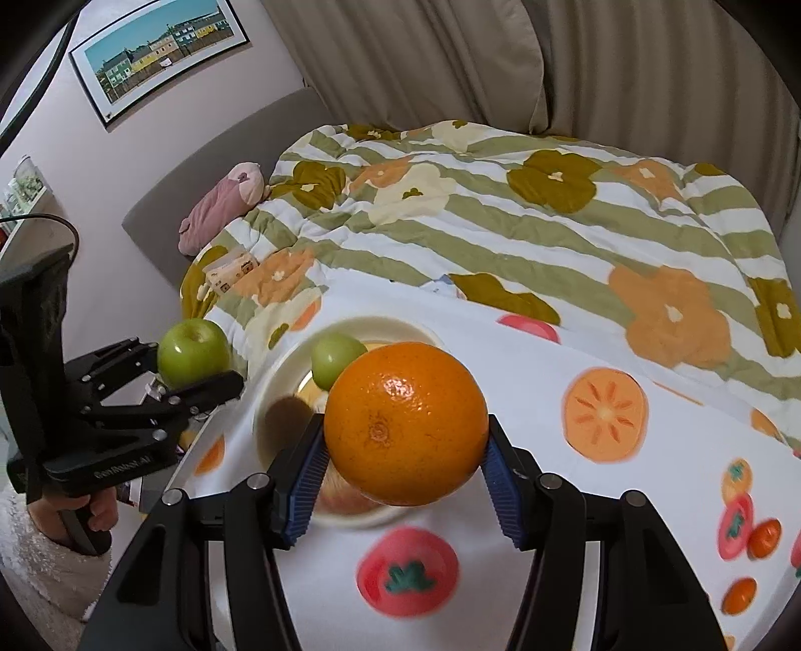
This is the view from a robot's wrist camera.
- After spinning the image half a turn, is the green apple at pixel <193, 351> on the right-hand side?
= yes
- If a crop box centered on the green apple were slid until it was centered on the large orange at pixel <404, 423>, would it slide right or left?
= right
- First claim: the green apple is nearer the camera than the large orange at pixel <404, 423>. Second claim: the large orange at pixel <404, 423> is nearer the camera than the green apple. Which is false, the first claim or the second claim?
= the first claim
